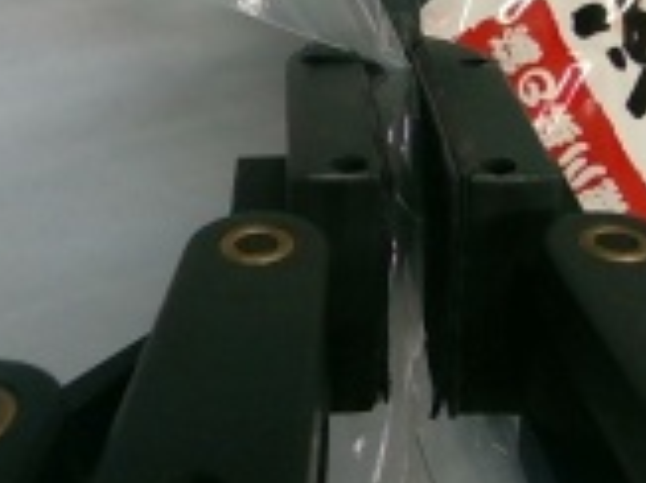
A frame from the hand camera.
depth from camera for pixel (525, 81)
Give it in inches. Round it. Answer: 4 in
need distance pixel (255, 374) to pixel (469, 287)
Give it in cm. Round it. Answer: 3 cm
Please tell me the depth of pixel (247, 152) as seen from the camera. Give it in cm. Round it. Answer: 10 cm
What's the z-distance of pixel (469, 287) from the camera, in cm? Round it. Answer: 8 cm
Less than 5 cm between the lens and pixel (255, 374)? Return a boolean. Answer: false
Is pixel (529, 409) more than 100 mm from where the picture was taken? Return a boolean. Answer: false
